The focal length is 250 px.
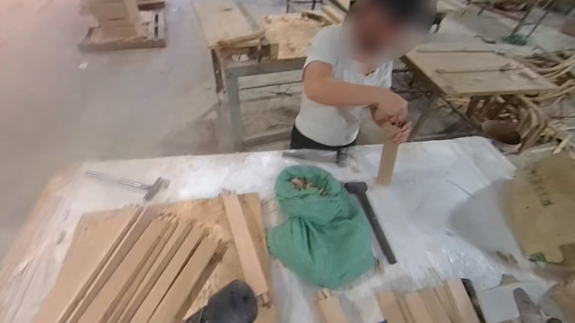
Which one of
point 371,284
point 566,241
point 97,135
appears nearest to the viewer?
point 371,284

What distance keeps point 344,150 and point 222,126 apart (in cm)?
160.3

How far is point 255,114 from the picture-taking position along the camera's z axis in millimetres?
2480

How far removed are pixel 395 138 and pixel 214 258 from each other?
2.294ft

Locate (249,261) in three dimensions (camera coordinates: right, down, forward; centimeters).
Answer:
(-11.3, 29.6, 73.3)

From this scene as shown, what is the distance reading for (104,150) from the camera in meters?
2.055

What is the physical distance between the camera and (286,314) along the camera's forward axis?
729mm

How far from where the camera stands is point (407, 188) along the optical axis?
1.097m

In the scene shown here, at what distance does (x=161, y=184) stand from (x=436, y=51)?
8.346 ft

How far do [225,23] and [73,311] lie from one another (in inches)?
66.39

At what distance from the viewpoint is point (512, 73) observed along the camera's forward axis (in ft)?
6.769

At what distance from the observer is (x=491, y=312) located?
0.746 m

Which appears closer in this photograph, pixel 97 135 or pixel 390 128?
pixel 390 128

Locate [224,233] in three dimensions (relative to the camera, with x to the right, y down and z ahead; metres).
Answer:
(-0.208, 0.237, 0.820)

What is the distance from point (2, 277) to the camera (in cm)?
72.4

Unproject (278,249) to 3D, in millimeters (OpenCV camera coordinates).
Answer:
(-28, 277, 778)

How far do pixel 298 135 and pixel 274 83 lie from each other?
179.6 centimetres

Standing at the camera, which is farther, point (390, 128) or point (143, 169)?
point (143, 169)

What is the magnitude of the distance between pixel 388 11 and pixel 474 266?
2.941ft

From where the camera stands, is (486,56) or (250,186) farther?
(486,56)

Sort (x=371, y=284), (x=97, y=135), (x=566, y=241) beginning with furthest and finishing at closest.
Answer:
(x=97, y=135)
(x=566, y=241)
(x=371, y=284)

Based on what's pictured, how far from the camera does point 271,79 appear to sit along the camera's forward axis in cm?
276.2

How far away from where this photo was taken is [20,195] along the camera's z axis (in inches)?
69.44
